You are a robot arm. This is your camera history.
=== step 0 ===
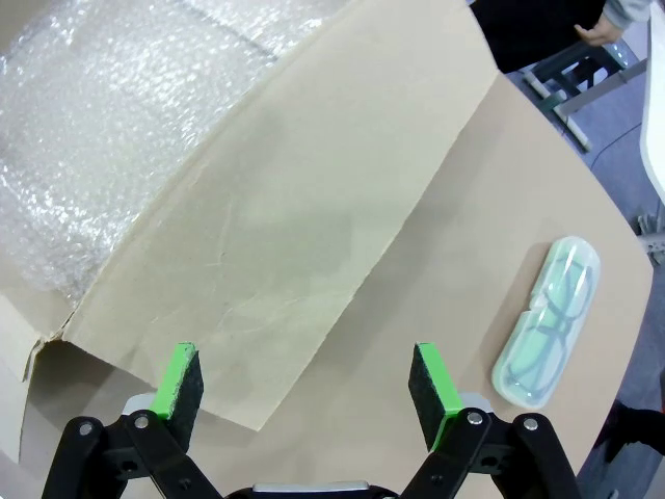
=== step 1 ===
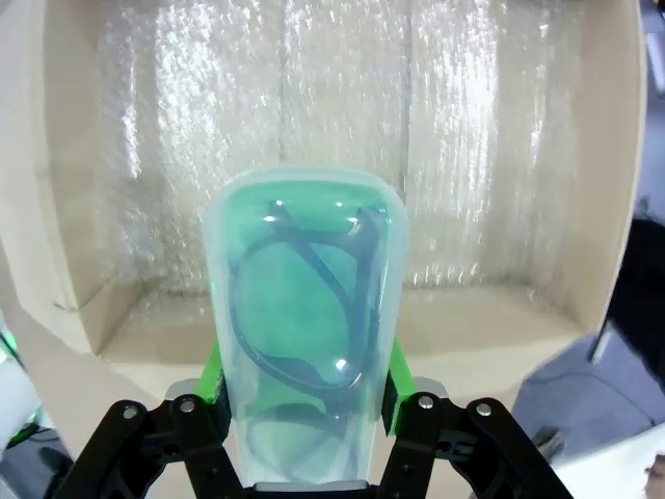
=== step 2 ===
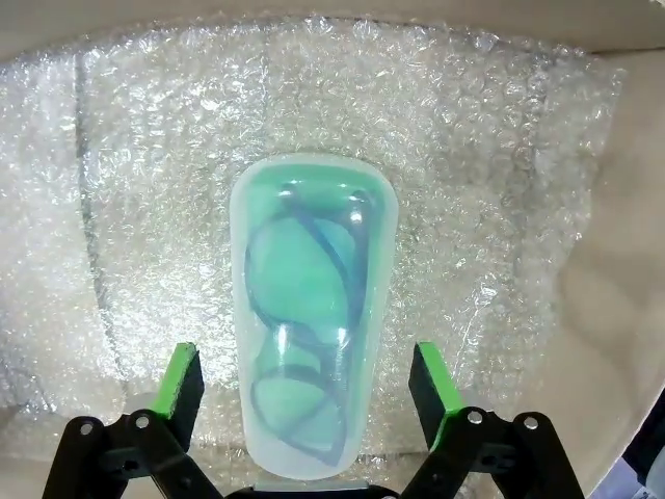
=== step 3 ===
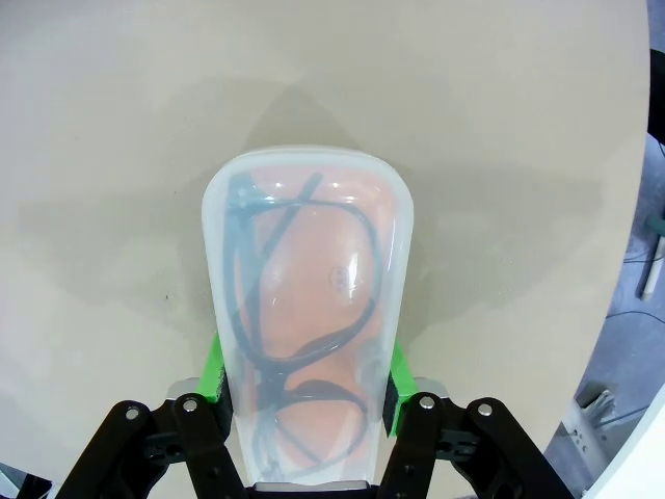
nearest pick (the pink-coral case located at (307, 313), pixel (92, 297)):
The pink-coral case located at (307, 313)
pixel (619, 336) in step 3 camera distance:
1344 mm
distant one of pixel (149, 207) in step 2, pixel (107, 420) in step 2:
Pixel (107, 420) in step 2
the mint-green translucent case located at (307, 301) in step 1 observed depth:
109 mm
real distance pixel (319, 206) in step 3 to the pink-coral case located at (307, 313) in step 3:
32 mm
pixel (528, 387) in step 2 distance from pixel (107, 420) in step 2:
253 mm
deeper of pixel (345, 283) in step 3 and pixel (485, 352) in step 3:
Pixel (485, 352) in step 3
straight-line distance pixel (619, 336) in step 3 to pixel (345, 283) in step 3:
1842 mm
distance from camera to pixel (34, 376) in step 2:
192 mm
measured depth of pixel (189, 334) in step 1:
251 mm
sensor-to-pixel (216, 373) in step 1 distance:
117 mm
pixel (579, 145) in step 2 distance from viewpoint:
118 mm
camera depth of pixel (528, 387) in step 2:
149 mm
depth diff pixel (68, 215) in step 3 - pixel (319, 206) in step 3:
27 mm
